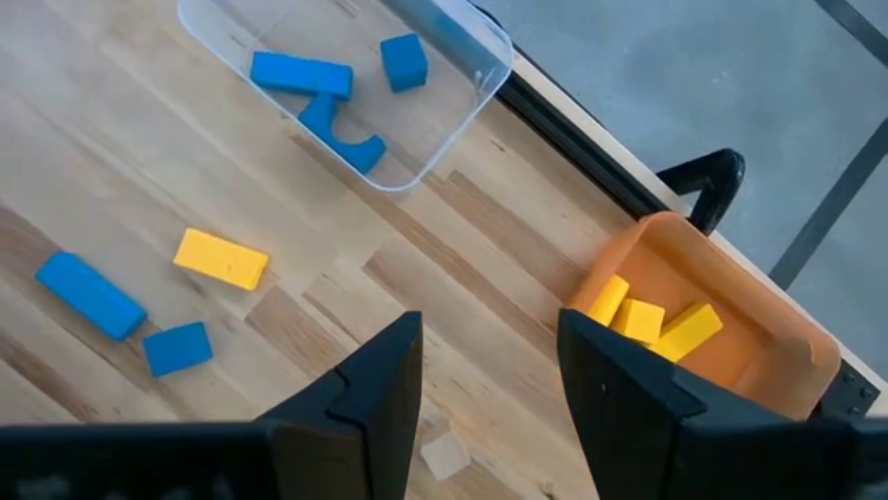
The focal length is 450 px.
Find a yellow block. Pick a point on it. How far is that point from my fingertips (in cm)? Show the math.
Where the fingertips would meet: pixel (496, 328), depth ≈ 10.9 cm
Yellow block: pixel (211, 256), depth ≈ 34.2 cm
Ahead = object depth - fingertip depth = 34.2 - 10.9 = 23.3 cm
Right of the fingertips ≈ -19.5 cm
Down from the fingertips ≈ -1.5 cm
Straight-line distance = √(ahead² + right² + down²) = √(23.3² + (-19.5)² + (-1.5)²) = 30.4 cm
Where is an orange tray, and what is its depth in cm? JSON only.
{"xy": [772, 359], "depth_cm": 38.8}
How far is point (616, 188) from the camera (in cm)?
38.7
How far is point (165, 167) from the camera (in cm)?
35.6
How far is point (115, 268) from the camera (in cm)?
34.7
